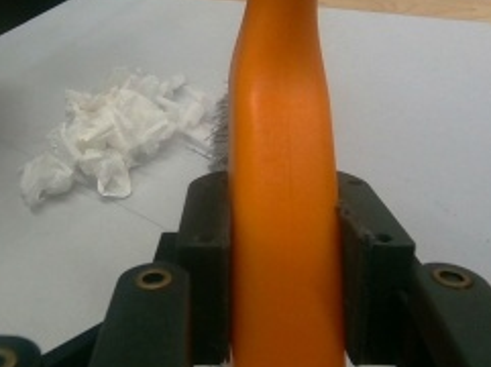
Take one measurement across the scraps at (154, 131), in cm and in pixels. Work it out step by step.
True size ~ 11.3 cm
Endpoints: (52, 143), (210, 126)
Size in the image = sqrt((210 - 52)**2 + (143 - 126)**2) = 159 px
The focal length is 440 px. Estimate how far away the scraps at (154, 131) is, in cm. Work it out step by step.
Depth = focal length * true size / size in the image = 440 * 11.3 / 159 = 31.3 cm
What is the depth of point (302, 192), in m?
0.088
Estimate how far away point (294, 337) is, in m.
0.081
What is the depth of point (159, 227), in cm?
26.4
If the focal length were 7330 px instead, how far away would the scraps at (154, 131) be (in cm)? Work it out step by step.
Depth = focal length * true size / size in the image = 7330 * 11.3 / 159 = 520.9 cm
